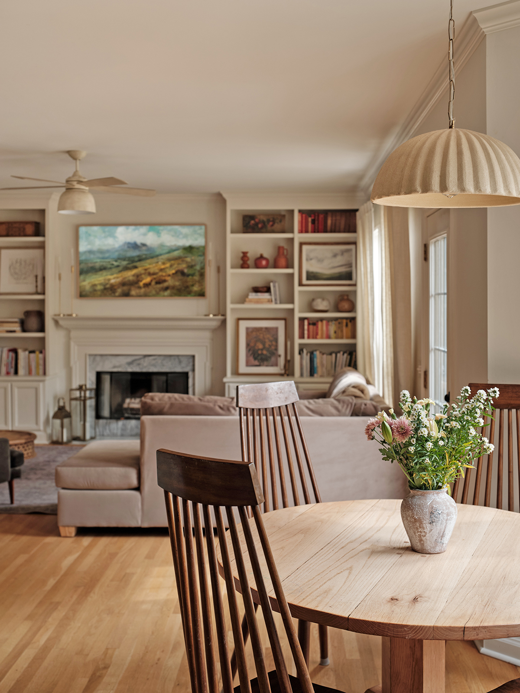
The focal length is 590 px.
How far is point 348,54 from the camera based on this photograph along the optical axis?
295 cm

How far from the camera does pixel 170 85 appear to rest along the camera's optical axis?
335 centimetres

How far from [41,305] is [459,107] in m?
5.18

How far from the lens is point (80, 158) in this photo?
4.77 m

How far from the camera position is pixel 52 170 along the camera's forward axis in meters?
5.36

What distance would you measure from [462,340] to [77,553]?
95.7 inches

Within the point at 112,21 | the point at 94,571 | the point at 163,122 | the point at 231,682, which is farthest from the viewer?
the point at 163,122

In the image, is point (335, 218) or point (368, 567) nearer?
point (368, 567)

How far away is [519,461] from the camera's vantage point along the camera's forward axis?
2154 millimetres

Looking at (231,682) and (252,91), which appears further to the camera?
(252,91)

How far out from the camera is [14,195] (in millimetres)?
6387

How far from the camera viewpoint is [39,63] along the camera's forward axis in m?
3.08

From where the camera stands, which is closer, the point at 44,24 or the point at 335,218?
the point at 44,24

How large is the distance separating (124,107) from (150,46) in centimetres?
90

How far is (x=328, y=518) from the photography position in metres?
1.80

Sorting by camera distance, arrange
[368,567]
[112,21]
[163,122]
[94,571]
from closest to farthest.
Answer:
[368,567]
[112,21]
[94,571]
[163,122]

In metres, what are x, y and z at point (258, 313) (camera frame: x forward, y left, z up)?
(6.66, 0.01, 0.37)

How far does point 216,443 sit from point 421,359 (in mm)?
1532

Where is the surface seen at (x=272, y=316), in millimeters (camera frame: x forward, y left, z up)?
(6637, -139, 334)

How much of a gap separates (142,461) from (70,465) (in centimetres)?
47

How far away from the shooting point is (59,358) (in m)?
6.68

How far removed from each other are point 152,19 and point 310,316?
165 inches

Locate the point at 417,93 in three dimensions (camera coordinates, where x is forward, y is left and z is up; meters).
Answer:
(3.46, -0.93, 1.49)
